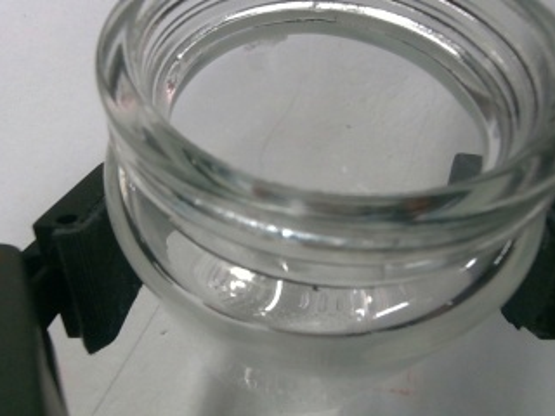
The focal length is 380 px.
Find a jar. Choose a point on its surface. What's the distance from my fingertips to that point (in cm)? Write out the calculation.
Where the fingertips would meet: pixel (297, 191), depth ≈ 10.8 cm
Jar: pixel (297, 108), depth ≈ 24.0 cm
Ahead = object depth − fingertip depth = 24.0 − 10.8 = 13.2 cm
Right of the fingertips ≈ 0.6 cm
Down from the fingertips ≈ -5.9 cm
Distance = √(ahead² + right² + down²) = √(13.2² + 0.6² + (-5.9)²) = 14.5 cm
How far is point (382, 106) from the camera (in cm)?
24.0
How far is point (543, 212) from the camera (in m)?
0.08
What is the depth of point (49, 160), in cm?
20.9
